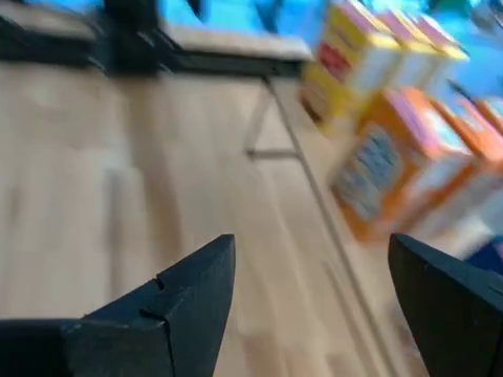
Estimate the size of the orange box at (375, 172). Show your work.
Physical span ≈ 12.1 cm
Edge pixels: (339, 205), (439, 114)
Span in the image = √((439 − 339)² + (205 − 114)²) = 135 px
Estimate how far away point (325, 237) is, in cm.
49.9
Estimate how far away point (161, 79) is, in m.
0.607
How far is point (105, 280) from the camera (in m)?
0.372
